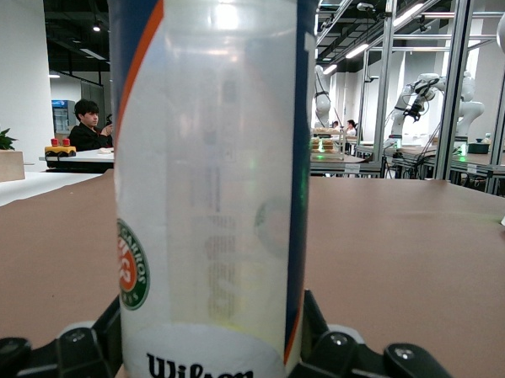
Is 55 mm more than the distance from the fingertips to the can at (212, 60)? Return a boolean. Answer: false
